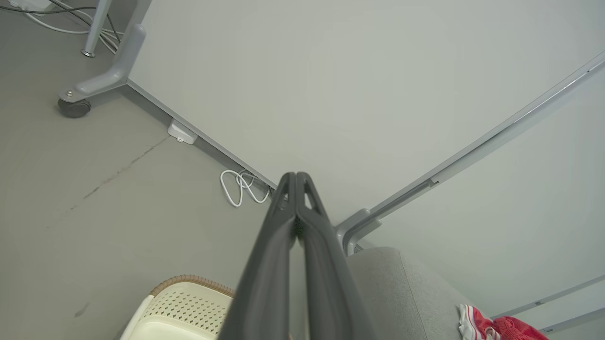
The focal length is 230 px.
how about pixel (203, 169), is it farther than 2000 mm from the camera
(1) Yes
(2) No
2
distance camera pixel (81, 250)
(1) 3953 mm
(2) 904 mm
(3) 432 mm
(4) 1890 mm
3
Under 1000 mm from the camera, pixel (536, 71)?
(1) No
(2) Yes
2
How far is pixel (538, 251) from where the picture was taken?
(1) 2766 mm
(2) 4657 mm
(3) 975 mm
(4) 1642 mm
3
